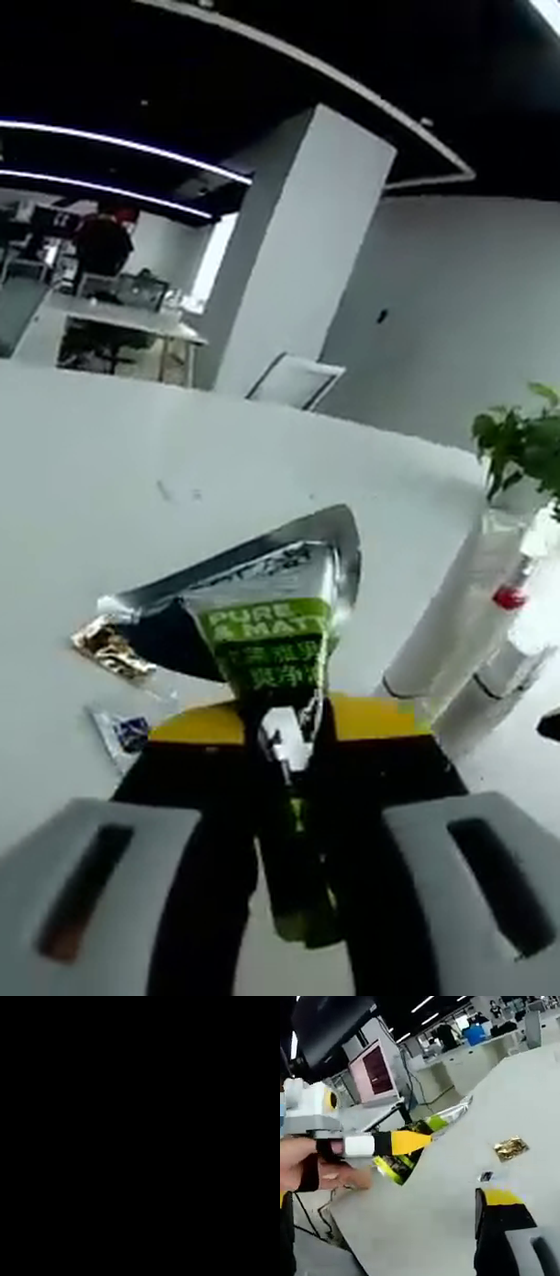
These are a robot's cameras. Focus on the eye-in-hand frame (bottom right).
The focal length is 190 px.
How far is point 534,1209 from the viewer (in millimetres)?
229

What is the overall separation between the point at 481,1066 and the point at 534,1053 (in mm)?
1907

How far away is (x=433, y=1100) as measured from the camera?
12.716 ft

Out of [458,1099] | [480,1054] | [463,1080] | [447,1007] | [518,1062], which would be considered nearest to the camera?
[518,1062]

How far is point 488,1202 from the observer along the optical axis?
0.101 meters

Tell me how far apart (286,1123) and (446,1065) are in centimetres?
303.7

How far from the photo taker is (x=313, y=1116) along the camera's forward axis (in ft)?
0.661

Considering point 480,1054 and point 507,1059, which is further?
point 480,1054

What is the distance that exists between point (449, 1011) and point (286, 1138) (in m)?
5.932

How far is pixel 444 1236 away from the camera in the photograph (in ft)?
0.895

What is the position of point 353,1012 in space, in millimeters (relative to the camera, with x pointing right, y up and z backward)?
(-209, 404, -519)

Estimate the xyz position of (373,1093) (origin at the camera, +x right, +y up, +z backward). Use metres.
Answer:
(-0.201, 0.182, -0.809)

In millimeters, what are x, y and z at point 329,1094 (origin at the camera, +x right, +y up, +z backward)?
(-117, 52, -228)

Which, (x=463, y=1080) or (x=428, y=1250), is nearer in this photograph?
(x=428, y=1250)

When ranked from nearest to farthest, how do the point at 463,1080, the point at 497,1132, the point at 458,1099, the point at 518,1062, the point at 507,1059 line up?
the point at 497,1132, the point at 518,1062, the point at 507,1059, the point at 463,1080, the point at 458,1099

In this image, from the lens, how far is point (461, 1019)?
489.1cm

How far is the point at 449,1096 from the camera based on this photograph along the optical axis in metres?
3.688

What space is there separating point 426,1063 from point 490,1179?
3483 millimetres

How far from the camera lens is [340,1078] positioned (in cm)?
473.4

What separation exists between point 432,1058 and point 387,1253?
13.006 ft

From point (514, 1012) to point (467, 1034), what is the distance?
10.470 feet

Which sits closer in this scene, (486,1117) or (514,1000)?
(486,1117)

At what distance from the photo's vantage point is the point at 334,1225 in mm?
429
